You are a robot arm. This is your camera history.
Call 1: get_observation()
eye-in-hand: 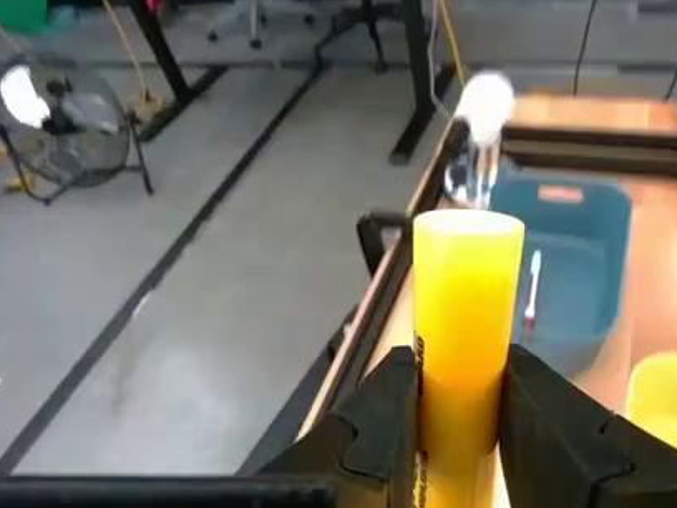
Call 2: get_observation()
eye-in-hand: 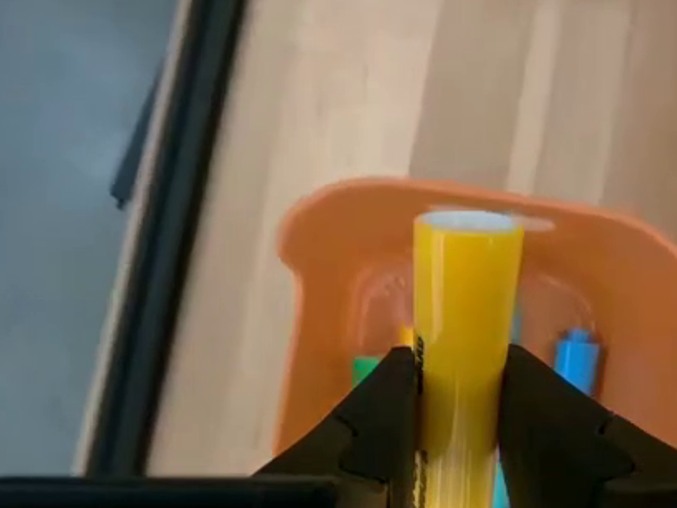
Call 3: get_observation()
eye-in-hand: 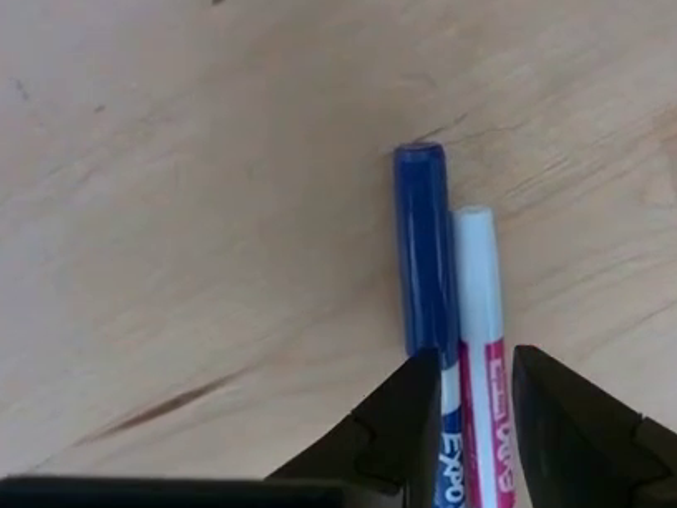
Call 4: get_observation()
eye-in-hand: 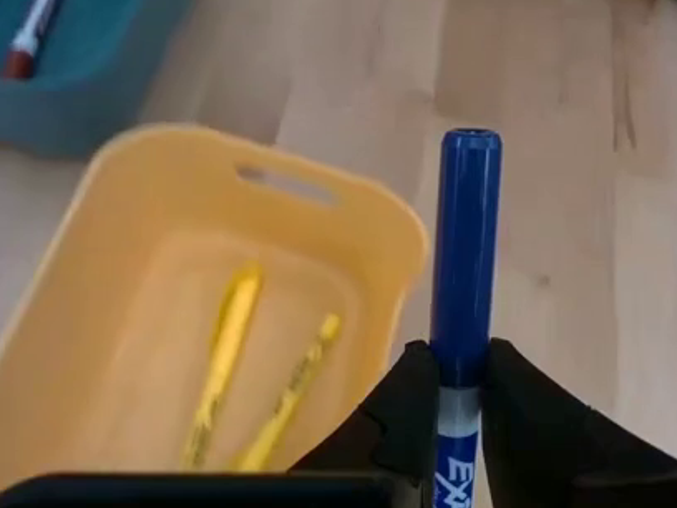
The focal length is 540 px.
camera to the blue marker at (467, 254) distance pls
Its depth is about 0.09 m.
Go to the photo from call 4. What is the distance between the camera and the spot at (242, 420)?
Roughly 0.27 m from the viewpoint.
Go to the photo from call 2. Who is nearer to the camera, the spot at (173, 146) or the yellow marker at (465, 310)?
It looks like the yellow marker at (465, 310) is nearer.
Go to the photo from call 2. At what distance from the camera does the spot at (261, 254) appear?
Approximately 0.28 m.
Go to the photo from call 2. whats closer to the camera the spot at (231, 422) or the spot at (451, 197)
The spot at (451, 197) is nearer the lens.
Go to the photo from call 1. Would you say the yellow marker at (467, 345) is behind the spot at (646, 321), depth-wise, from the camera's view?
no
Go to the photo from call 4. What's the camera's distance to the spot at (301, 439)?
Estimated at 0.27 m.
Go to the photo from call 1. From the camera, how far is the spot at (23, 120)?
2.43 m or so.
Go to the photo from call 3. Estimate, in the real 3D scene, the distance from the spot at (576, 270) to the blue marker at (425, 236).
Close to 0.04 m.
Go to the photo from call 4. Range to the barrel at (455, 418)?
0.10 m from the camera.
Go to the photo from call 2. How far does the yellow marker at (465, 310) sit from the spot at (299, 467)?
Close to 0.04 m.
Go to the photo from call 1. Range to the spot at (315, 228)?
Close to 1.93 m.
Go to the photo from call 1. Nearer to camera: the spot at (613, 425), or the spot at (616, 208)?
Closer: the spot at (613, 425)
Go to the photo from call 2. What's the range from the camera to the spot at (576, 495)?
Roughly 0.06 m from the viewpoint.
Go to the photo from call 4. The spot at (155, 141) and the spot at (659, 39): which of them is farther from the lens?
The spot at (659, 39) is the farther one.
